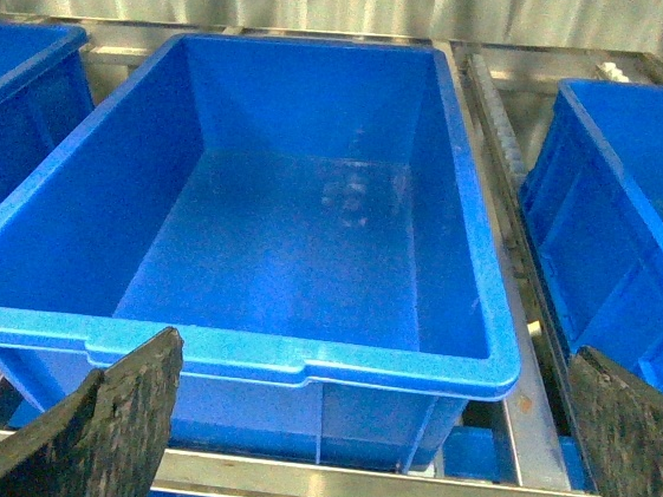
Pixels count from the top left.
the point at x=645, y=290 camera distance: 36.5 cm
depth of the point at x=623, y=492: 8.4 cm
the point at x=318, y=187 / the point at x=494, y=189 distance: 24.4 cm
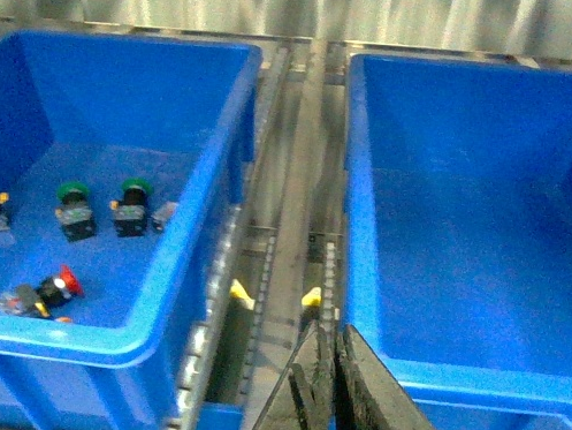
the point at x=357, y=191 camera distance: 40.3 cm
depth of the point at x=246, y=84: 56.7 cm
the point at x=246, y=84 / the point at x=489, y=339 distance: 40.4 cm
